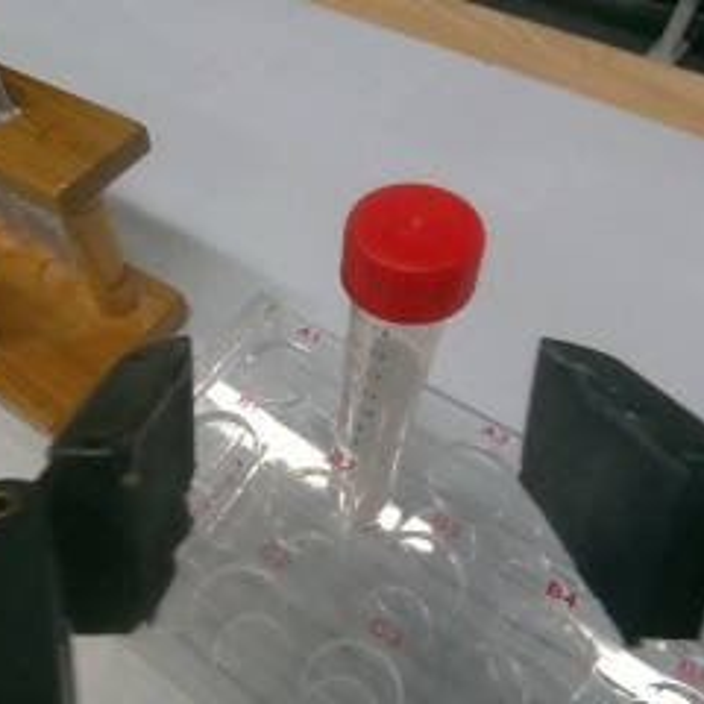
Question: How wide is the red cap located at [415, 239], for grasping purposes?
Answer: Around 2.0 cm, I'd say.

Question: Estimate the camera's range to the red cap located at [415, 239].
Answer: Looks like 9.2 cm.

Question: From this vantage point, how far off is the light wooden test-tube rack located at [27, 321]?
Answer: Roughly 22.6 cm from the viewpoint.

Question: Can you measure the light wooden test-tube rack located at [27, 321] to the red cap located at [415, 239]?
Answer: Estimated: 17.5 cm.

